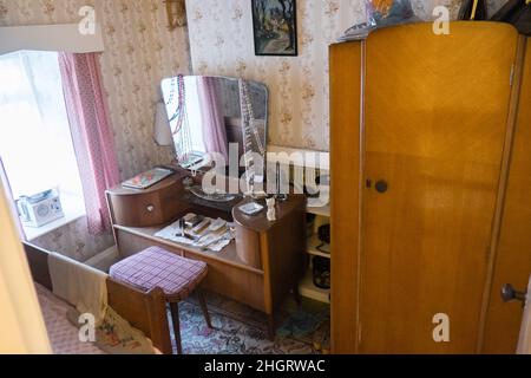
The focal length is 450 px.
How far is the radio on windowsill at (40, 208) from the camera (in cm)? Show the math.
Endpoints: (18, 214), (61, 203)
Physical span ≈ 29.2 cm
Span in the image = √((61 − 18)² + (214 − 203)²) = 44 px
Depth = focal length × physical span / span in the image = 450 × 29.2 / 44 = 298.6 cm
